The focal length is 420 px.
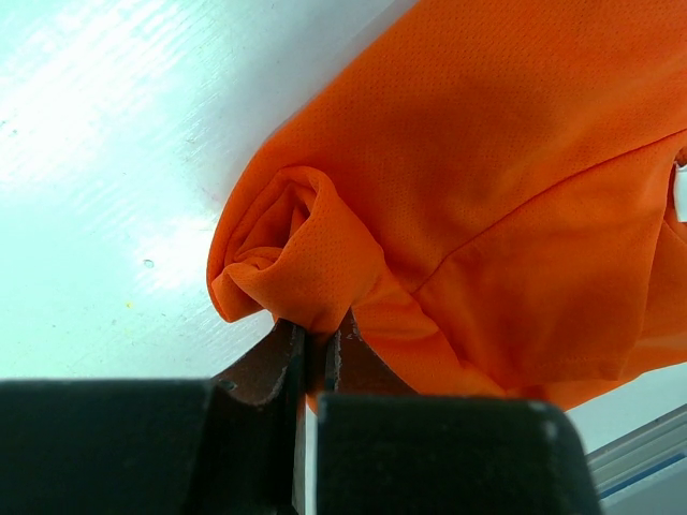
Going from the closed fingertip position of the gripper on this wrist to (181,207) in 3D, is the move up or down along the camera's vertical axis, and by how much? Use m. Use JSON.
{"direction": "up", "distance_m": 0.036}

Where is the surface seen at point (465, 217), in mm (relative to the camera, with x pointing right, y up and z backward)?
(47, 16, -158)

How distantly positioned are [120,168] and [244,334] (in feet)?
0.278

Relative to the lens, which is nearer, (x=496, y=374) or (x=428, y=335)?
(x=428, y=335)

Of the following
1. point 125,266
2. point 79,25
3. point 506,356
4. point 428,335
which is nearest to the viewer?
point 79,25

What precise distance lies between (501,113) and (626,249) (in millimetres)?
93

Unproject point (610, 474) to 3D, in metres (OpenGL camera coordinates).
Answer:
(0.223, -0.178, -0.344)

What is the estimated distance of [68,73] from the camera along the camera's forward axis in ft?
0.391

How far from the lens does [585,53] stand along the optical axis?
0.420 ft

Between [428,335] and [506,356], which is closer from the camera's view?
[428,335]

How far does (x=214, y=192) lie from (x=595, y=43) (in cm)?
13.1

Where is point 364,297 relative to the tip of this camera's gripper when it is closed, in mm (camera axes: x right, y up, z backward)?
(14, 4, -2)

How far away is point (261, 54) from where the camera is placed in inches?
4.97

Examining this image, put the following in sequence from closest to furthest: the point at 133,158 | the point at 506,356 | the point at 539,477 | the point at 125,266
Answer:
1. the point at 539,477
2. the point at 133,158
3. the point at 125,266
4. the point at 506,356

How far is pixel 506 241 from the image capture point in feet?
0.552

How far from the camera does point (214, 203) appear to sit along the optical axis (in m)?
0.149

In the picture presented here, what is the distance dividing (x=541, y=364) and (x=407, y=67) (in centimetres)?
16.2

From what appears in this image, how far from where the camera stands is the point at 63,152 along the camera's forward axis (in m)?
0.130

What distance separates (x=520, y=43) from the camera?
0.408 ft

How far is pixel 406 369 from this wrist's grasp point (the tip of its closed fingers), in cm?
4.4

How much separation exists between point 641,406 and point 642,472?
4.24 inches

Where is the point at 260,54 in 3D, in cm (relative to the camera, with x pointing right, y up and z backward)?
(-2.5, 6.2, -12.6)

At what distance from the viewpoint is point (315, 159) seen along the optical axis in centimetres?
13.9

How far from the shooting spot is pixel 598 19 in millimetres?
125

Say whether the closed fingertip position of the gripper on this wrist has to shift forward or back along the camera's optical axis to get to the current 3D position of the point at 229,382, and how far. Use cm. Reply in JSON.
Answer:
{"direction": "back", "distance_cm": 7.3}

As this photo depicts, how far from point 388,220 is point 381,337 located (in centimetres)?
4.6
